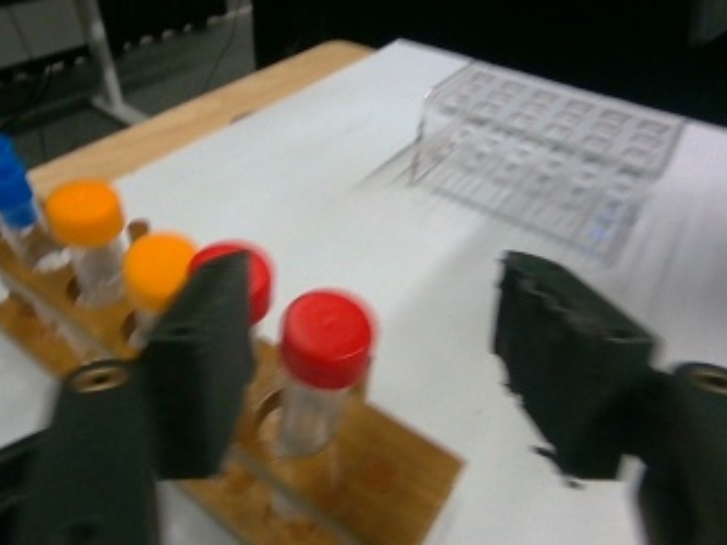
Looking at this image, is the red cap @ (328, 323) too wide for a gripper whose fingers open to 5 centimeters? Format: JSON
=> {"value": false}
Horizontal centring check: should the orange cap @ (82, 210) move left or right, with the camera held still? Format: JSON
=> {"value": "right"}
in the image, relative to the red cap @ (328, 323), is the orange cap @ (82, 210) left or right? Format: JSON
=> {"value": "left"}
